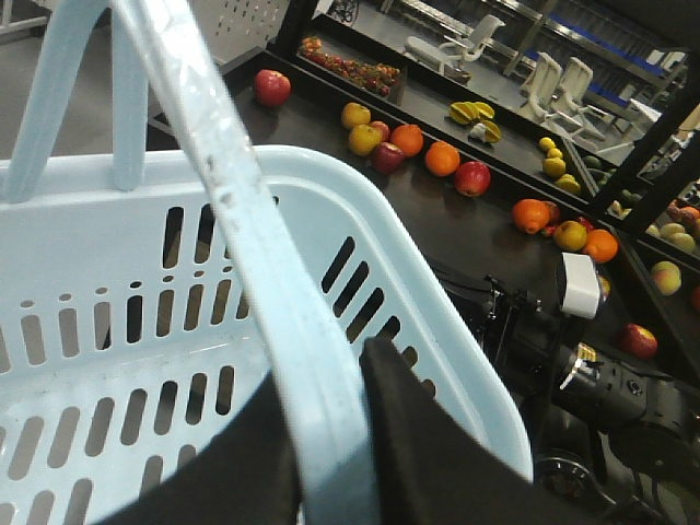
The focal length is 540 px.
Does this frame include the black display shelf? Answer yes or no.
yes
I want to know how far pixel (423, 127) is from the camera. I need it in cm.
159.5
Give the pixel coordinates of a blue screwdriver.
not in frame
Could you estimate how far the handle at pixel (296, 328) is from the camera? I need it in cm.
9.1
